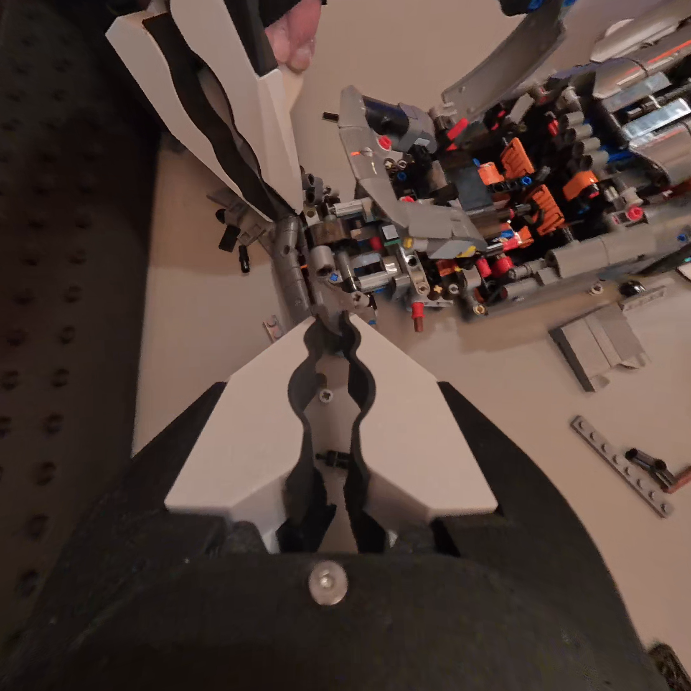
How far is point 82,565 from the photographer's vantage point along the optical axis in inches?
2.06

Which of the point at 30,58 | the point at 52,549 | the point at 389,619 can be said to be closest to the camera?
the point at 389,619

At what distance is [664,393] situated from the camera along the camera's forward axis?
20.3 centimetres

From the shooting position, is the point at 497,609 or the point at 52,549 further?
the point at 52,549

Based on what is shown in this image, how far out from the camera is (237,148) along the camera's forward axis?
0.19 meters

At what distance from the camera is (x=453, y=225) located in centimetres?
14.3

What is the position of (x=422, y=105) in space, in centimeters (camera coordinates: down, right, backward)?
(-17.0, 5.4, -24.2)

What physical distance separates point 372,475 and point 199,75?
19.6 centimetres

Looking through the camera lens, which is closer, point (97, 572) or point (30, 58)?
point (97, 572)

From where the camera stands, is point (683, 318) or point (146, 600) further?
point (683, 318)

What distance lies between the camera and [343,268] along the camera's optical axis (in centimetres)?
18.4

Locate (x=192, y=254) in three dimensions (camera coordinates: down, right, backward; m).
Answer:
(-0.056, -0.093, -0.200)

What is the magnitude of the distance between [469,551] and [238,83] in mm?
178

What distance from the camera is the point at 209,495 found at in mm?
64

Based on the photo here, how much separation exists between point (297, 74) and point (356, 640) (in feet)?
0.73

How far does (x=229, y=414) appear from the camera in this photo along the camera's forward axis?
0.08m

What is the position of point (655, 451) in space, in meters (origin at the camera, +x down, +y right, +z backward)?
(0.059, 0.171, -0.194)

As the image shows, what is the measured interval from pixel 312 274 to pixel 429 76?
18.6 centimetres

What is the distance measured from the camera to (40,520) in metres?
0.14

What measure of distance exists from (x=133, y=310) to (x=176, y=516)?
0.15 meters

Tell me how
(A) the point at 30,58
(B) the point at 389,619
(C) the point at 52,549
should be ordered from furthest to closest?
(A) the point at 30,58, (C) the point at 52,549, (B) the point at 389,619

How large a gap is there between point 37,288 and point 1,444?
77 mm

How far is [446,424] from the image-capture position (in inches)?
3.23
